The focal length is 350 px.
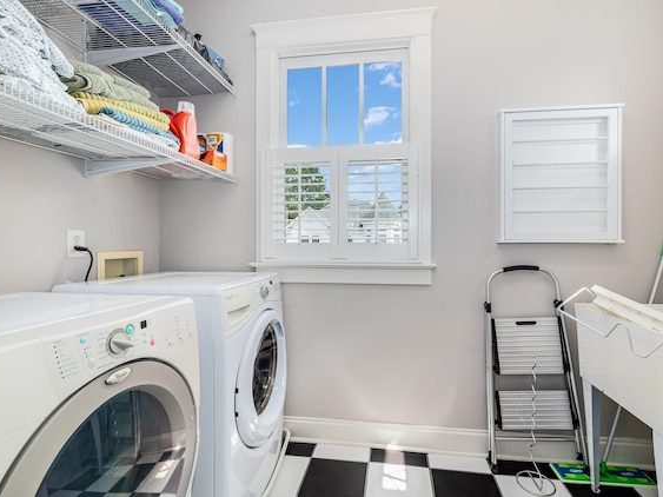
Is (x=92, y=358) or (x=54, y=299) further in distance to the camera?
(x=54, y=299)

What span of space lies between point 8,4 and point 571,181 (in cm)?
216

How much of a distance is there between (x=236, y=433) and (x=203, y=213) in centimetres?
125

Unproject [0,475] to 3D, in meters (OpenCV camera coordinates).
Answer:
(-0.51, 0.35, 0.55)

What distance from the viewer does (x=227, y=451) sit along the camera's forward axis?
1.17m

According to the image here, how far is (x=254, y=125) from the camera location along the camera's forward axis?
2000 millimetres

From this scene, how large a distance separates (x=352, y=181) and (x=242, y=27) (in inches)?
43.1

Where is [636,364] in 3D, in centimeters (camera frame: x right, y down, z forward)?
(104, 39, 114)

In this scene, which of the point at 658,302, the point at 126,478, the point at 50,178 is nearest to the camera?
the point at 126,478

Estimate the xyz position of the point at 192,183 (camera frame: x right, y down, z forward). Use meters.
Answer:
(-0.81, -0.38, 2.06)

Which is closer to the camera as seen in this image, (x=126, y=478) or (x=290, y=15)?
(x=126, y=478)

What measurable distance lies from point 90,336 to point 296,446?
4.86ft

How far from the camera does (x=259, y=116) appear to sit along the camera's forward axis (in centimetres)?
199

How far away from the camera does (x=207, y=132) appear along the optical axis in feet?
6.72

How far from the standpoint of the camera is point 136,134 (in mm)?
1239

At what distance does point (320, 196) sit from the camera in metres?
1.93

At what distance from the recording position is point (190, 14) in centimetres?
204

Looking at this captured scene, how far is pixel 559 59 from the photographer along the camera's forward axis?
1.71m

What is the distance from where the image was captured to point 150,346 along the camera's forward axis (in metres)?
0.86

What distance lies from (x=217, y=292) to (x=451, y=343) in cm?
125

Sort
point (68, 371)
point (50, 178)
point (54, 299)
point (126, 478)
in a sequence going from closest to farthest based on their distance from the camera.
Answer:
1. point (68, 371)
2. point (126, 478)
3. point (54, 299)
4. point (50, 178)

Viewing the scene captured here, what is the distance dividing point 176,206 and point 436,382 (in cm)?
177
